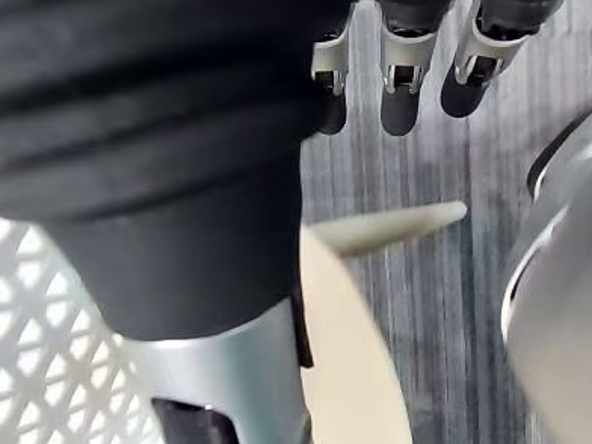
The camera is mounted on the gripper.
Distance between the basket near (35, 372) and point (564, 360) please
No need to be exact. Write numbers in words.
Fifteen centimetres
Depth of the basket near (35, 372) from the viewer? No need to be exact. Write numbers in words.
Fourteen centimetres
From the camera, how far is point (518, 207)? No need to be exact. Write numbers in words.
Fifty-five centimetres
